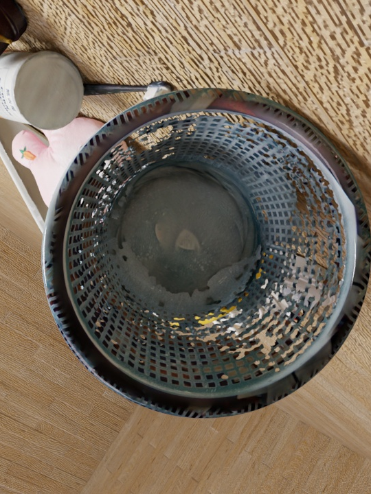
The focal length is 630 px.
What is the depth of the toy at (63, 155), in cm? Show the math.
Edges: (100, 120), (44, 204)
True size ≈ 11.3 cm
Size in the image = √((100 − 44)² + (204 − 120)²) = 101 px
Depth = focal length × true size / size in the image = 630 × 11.3 / 101 = 70.5 cm
